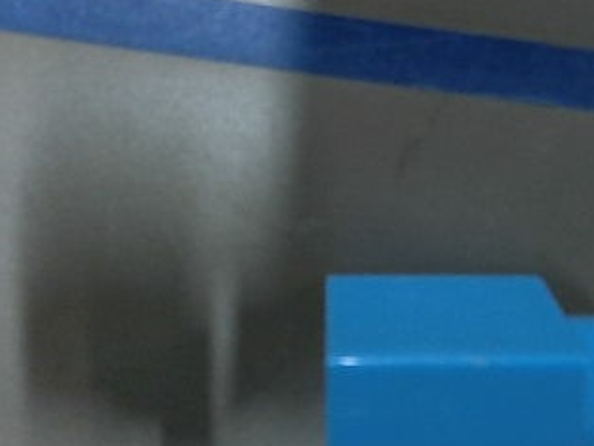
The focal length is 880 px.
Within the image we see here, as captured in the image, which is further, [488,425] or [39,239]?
[39,239]

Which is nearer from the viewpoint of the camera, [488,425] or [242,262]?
[488,425]

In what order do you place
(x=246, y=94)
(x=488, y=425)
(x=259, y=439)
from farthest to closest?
(x=259, y=439)
(x=246, y=94)
(x=488, y=425)

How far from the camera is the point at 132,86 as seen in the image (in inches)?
5.73

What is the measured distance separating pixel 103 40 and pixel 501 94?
0.065m

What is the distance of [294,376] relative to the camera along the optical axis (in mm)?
161

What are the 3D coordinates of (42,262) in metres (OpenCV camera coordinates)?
(-0.043, 0.007, 0.156)

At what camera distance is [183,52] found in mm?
143

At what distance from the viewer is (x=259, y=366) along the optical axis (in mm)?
160

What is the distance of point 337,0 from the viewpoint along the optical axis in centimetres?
14.0

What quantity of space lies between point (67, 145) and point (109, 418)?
51 millimetres

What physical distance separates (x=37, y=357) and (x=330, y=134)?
6.6 centimetres

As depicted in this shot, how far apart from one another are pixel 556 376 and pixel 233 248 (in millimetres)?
59

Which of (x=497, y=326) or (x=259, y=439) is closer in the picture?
(x=497, y=326)

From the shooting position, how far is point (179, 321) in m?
0.158

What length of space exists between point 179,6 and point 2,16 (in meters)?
0.028

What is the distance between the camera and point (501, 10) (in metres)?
0.139

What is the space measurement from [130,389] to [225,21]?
6.8cm

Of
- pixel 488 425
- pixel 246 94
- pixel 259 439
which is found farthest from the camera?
pixel 259 439

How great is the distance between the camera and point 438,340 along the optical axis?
0.127 m

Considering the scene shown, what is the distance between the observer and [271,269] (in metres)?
0.155

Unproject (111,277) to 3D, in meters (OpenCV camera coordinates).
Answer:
(-0.032, 0.009, 0.156)

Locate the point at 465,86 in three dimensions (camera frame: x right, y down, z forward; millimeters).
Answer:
(28, -22, 143)
